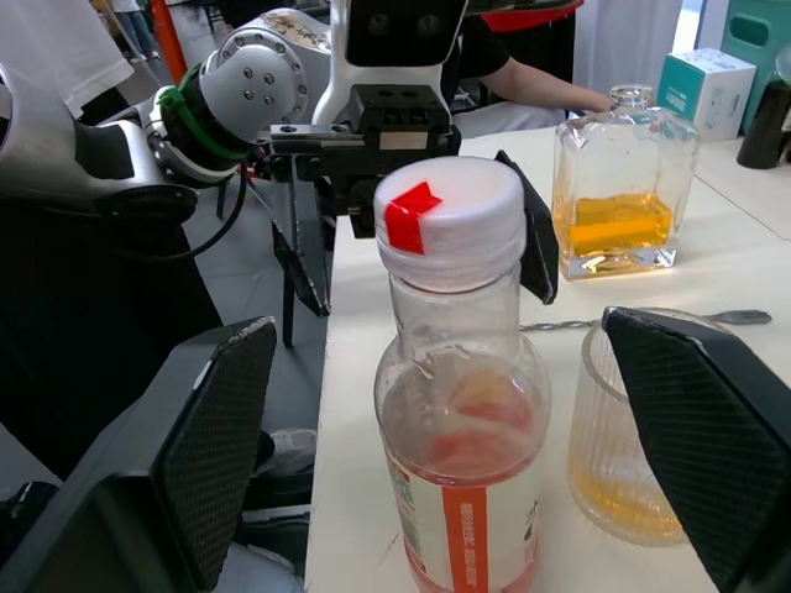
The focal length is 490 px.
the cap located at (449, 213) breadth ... 35mm.
